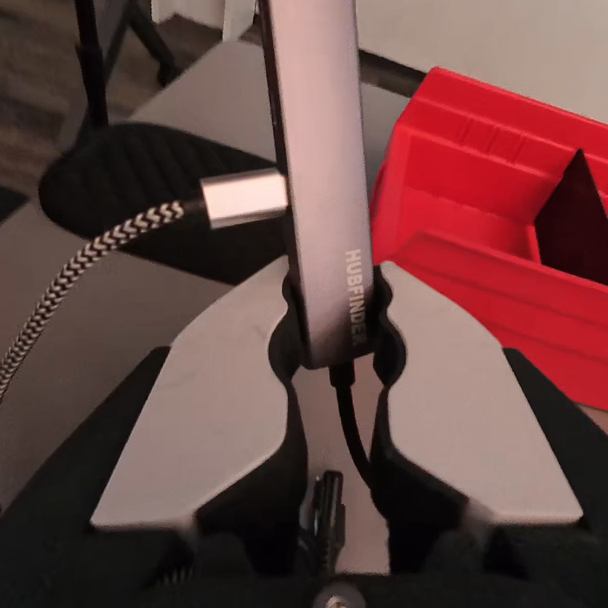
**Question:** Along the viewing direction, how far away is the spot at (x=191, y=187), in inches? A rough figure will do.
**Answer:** 13 in

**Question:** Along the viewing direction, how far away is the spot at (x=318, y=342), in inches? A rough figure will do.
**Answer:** 5 in

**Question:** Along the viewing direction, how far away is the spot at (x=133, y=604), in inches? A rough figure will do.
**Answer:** 2 in

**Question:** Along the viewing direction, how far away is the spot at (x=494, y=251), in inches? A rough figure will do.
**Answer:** 8 in

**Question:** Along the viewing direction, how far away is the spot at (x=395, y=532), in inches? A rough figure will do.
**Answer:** 8 in

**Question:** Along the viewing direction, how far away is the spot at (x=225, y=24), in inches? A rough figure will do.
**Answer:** 88 in

